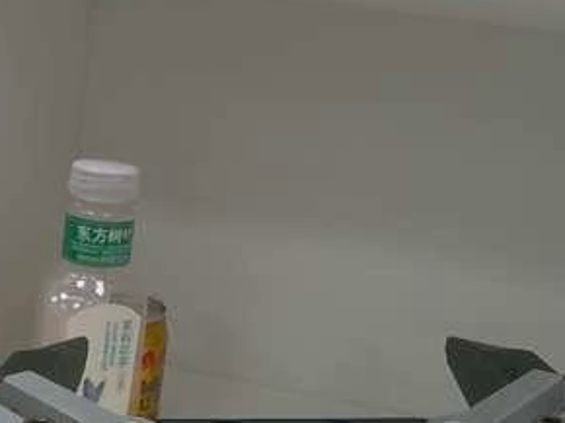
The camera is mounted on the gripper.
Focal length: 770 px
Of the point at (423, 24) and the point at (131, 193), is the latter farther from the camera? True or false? False
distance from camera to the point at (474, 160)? 62.3 cm
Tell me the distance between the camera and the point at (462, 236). 63.5 cm
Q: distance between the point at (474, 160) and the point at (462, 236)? 6.2 cm
